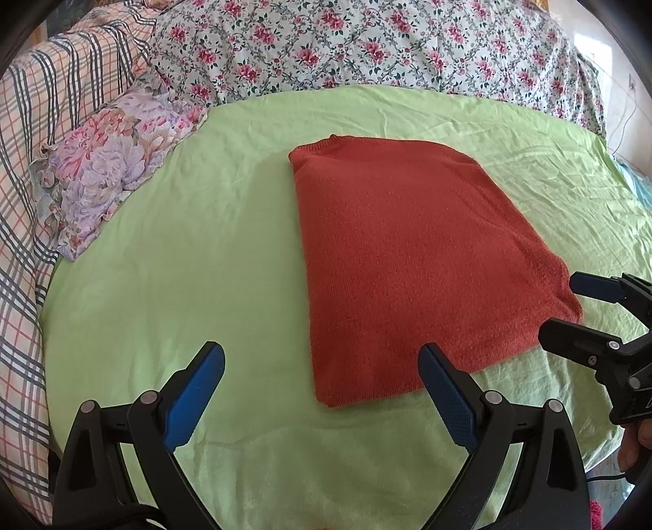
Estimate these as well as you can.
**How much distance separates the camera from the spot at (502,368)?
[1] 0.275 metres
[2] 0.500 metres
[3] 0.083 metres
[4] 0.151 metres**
[4]

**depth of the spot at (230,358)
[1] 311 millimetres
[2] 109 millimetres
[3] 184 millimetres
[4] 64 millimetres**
[3]

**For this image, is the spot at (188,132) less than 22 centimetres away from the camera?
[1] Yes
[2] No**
[2]

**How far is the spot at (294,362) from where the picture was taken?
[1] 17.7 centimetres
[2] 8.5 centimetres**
[1]

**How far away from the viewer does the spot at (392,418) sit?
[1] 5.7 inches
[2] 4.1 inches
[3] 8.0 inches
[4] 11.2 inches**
[1]

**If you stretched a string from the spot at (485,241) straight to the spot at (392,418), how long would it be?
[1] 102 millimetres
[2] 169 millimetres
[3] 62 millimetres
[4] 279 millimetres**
[2]

